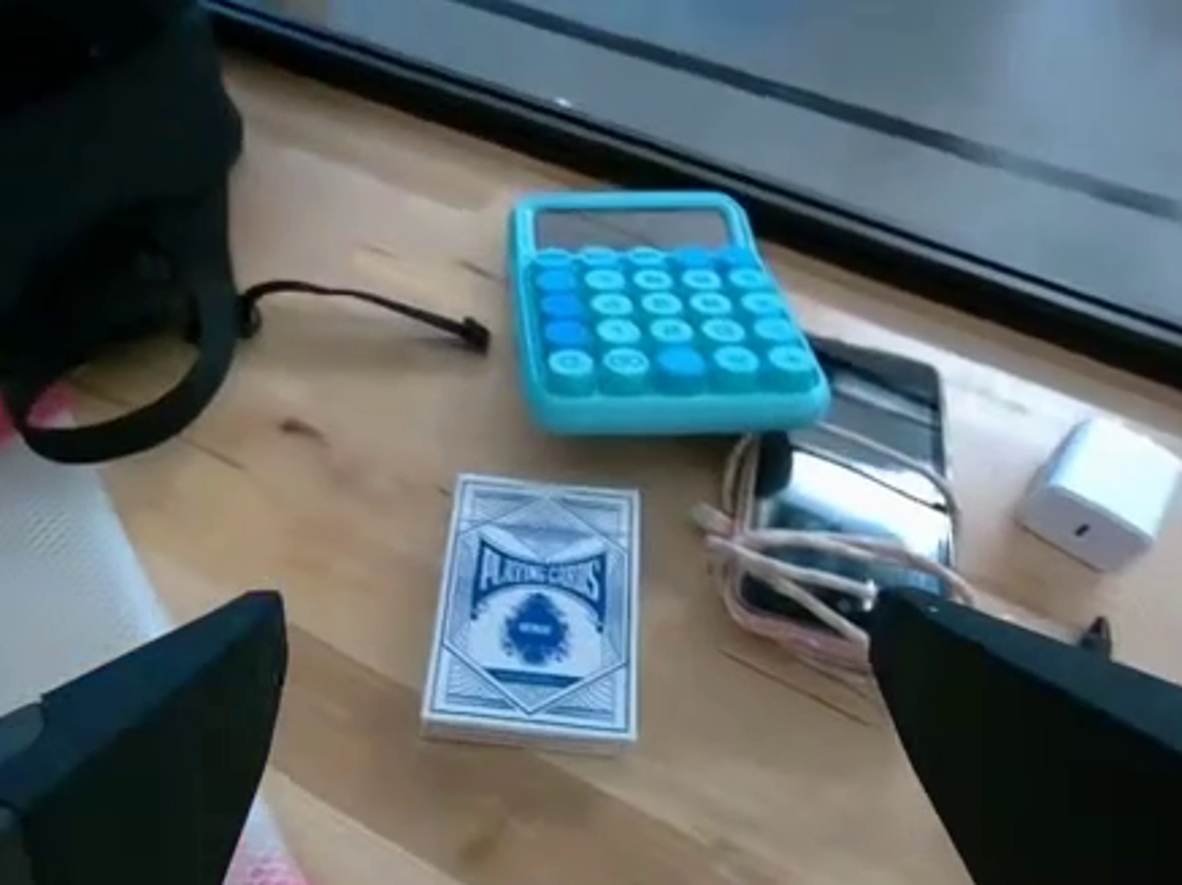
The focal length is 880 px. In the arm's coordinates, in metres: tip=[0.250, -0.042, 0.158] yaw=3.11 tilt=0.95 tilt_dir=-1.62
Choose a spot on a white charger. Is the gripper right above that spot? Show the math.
White charger: pixel (1102, 493)
Going straight down, the gripper lands at: (525, 878)
Gap right in the picture ≈ 0.207 m
Gap up in the picture ≈ 0.125 m
Picture right, in the arm's axes = (cos(yaw), sin(yaw)) = (cos(3.11), sin(3.11)) = (-1.000, 0.032)
Picture up, in the arm's axes = (-sin(yaw), cos(yaw)) = (-0.032, -1.000)
Move = gap right · picture right + gap up · picture up = 0.207 · (-1.000, 0.032) + 0.125 · (-0.032, -1.000) = (-0.211, -0.118) m
New position = tip + move = (0.250, -0.042) + (-0.211, -0.118) = (0.039, -0.160) m
Length of the move = √((-0.211)² + (-0.118)²) = 0.242 m
Lined up (within 0.02 m)? 0.242 ≥ 0.02, so no
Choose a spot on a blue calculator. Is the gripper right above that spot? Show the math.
Blue calculator: pixel (664, 315)
Going straight down, the gripper lands at: (525, 878)
Gap right in the picture ≈ 0.052 m
Gap up in the picture ≈ 0.193 m
Picture right, in the arm's axes = (cos(yaw), sin(yaw)) = (cos(3.11), sin(3.11)) = (-1.000, 0.032)
Picture up, in the arm's axes = (-sin(yaw), cos(yaw)) = (-0.032, -1.000)
Move = gap right · picture right + gap up · picture up = 0.052 · (-1.000, 0.032) + 0.193 · (-0.032, -1.000) = (-0.058, -0.191) m
New position = tip + move = (0.250, -0.042) + (-0.058, -0.191) = (0.192, -0.233) m
Length of the move = √((-0.058)² + (-0.191)²) = 0.200 m
Lined up (within 0.02 m)? 0.200 ≥ 0.02, so no
